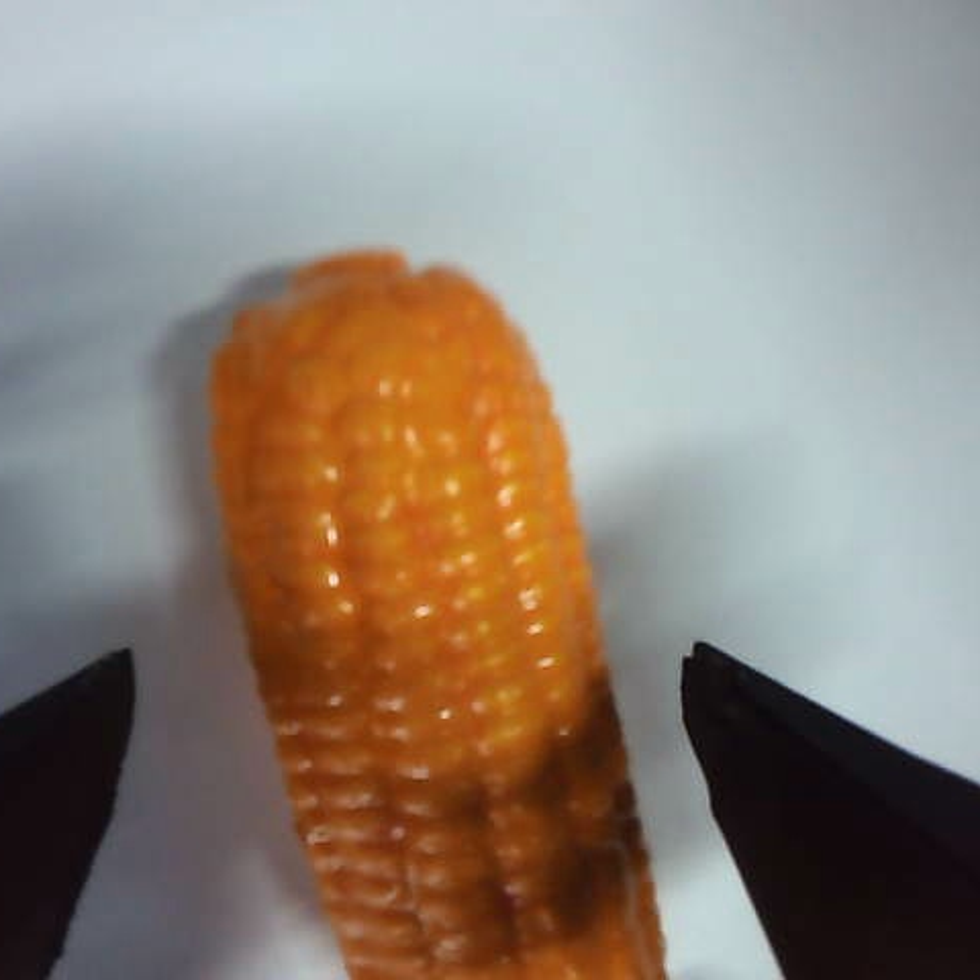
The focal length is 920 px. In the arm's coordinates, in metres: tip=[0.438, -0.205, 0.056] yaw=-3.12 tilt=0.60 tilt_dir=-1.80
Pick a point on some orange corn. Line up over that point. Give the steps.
Orange corn: pixel (415, 676)
Spot straight below the gripper: (411, 679)
Gap right in the picture ≈ -0.002 m
Gap up in the picture ≈ 0.000 m
Picture right, in the arm's axes = (cos(yaw), sin(yaw)) = (cos(-3.12), sin(-3.12)) = (-1.000, -0.022)
Picture up, in the arm's axes = (-sin(yaw), cos(yaw)) = (0.022, -1.000)
Move = gap right · picture right + gap up · picture up = -0.002 · (-1.000, -0.022) + 0.000 · (0.022, -1.000) = (0.002, 0.000) m
Goal = tip + move = (0.438, -0.205) + (0.002, 0.000) = (0.440, -0.205) m
Length of the move = √(0.002² + 0.000²) = 0.002 m
Lined up already (within 0.02 m)? 0.002 < 0.02, so yes
